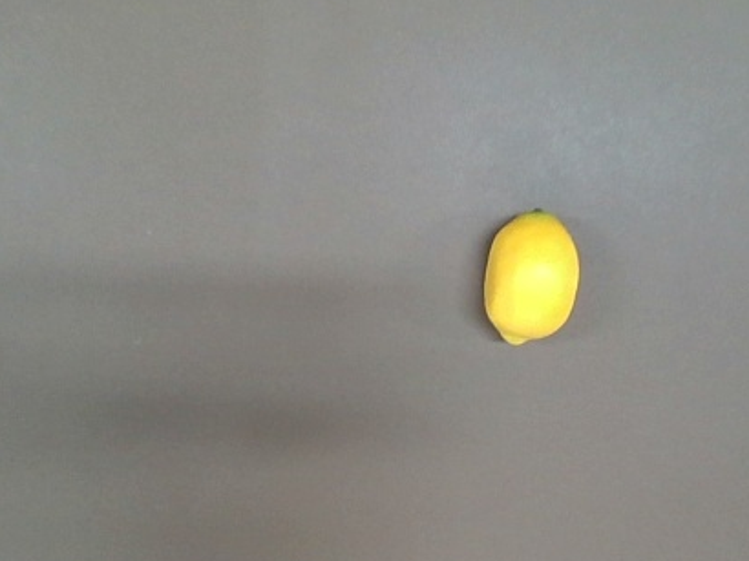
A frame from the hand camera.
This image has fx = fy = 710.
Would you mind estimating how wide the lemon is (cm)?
around 6.1 centimeters

